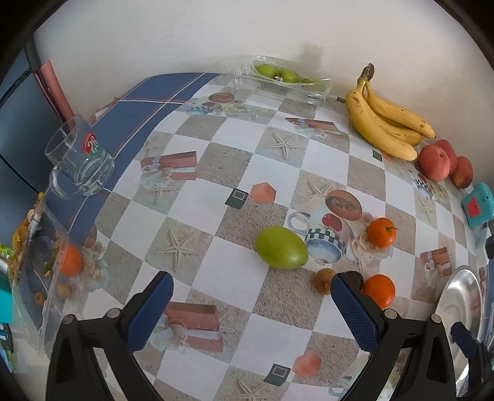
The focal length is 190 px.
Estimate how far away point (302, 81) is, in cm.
29.8
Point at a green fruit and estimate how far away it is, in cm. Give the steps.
Location: (281, 252)
Opposite edges: (260, 231), (302, 266)
Size in the image = √((302 − 260)² + (266 − 231)²) = 55 px
Real size ≈ 5.2 cm
Depth = focal length × real size ÷ size in the image = 190 × 5.2 ÷ 55 = 18.0 cm
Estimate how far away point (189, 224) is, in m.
0.209
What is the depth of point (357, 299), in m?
0.077
